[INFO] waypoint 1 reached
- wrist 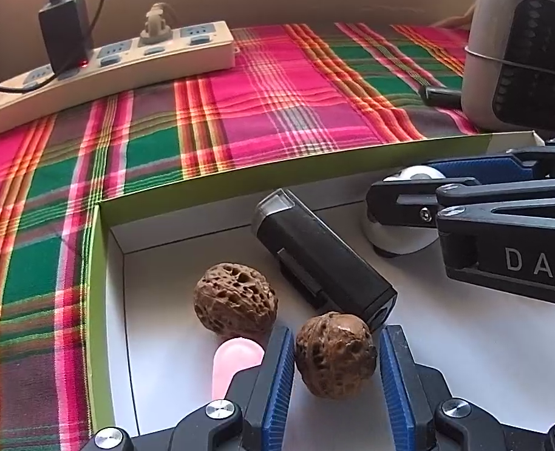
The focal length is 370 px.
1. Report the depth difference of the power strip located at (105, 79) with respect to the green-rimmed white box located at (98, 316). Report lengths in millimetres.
approximately 162 millimeters
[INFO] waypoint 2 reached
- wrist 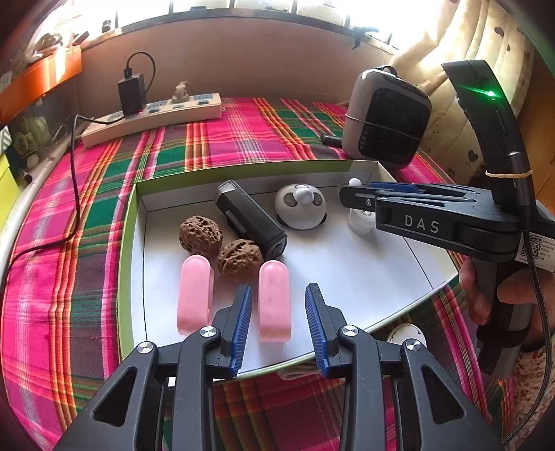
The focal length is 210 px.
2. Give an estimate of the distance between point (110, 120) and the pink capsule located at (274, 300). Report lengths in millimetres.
approximately 380 millimeters
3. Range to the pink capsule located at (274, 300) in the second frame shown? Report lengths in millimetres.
approximately 114 millimeters
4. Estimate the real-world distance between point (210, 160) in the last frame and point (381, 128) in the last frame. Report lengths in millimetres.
approximately 208 millimeters
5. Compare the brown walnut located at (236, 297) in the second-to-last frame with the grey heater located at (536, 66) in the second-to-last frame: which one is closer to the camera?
the brown walnut
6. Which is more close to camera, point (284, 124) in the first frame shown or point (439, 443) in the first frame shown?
point (439, 443) in the first frame shown
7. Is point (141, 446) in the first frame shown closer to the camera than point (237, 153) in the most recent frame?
yes
